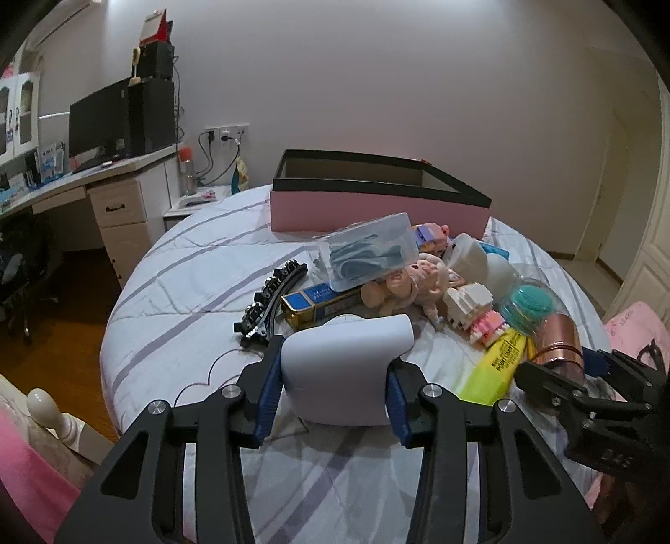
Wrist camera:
Q1. How much extra depth does the spot at pixel (272, 115) have over the spot at pixel (300, 378)? In centimetres, please. Round it. Spell it out.
A1. one hundred four centimetres

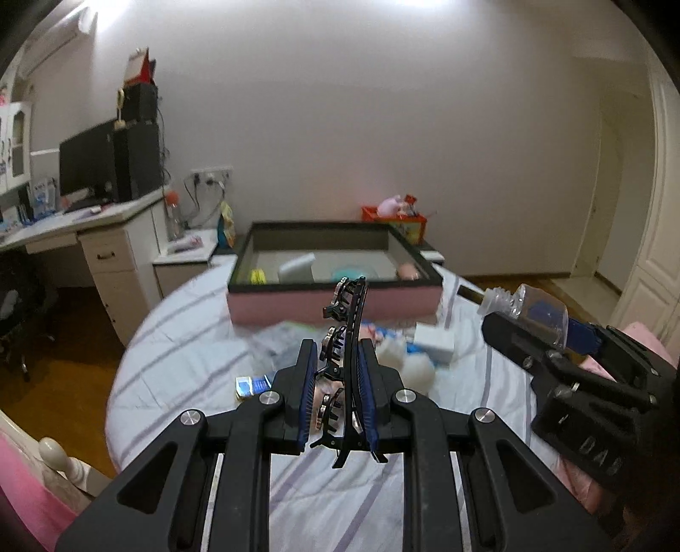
Q2. How much extra depth does the spot at pixel (140, 431) have over the spot at pixel (417, 418)? In centimetres, please. Round it. Spell it out.
A2. nine centimetres

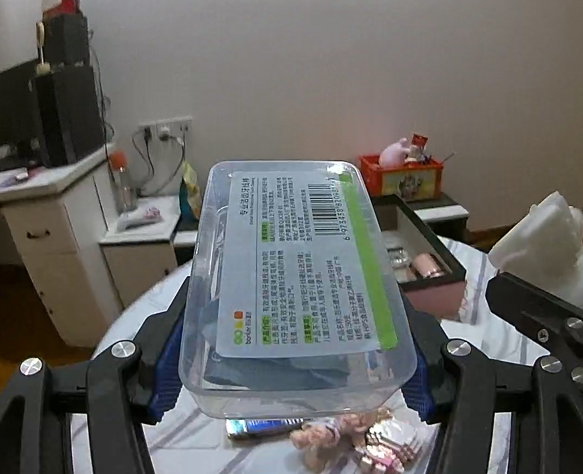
Q3. How much extra depth does the spot at pixel (308, 472) have over the spot at pixel (289, 338)? In centimetres, please. Round it. Spell it out.
A3. thirteen centimetres

